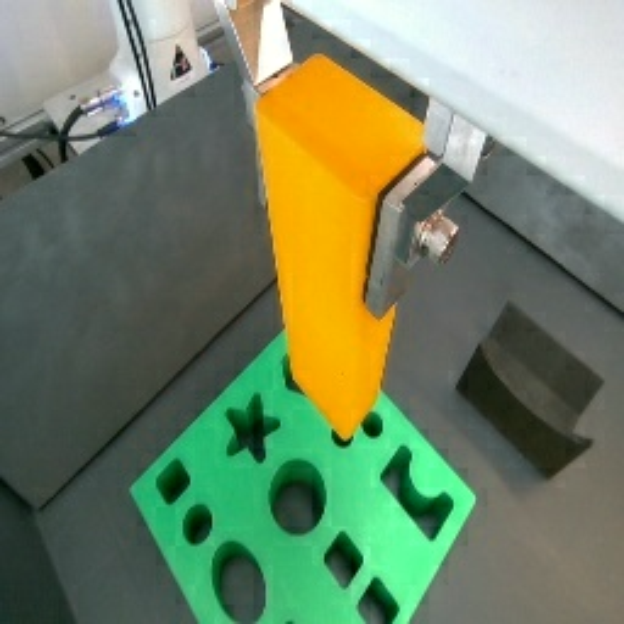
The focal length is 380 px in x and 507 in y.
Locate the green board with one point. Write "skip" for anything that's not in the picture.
x=174, y=505
